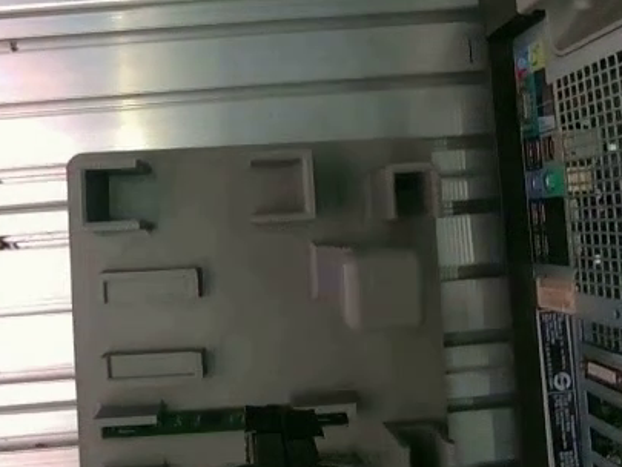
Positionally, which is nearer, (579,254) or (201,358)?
(579,254)

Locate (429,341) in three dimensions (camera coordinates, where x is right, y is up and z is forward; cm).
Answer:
(6.9, -6.4, 37.3)

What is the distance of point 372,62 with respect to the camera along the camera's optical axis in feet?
1.222

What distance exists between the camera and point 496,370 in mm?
385

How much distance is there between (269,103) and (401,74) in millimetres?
83

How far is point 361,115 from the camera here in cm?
37.2

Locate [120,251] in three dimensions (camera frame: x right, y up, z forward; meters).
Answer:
(-0.111, -0.010, 0.345)

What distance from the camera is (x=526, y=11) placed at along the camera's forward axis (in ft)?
1.066

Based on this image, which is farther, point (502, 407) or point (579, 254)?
point (502, 407)

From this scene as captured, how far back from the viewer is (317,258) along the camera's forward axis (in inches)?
13.73

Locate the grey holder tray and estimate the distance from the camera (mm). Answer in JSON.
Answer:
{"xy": [231, 334], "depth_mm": 355}

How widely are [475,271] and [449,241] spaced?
0.024 meters

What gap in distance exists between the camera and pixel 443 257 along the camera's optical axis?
380mm

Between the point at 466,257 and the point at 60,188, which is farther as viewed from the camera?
the point at 466,257

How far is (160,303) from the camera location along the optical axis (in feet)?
1.142

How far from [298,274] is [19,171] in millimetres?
178

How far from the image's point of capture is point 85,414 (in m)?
0.344

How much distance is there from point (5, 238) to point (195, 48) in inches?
6.38
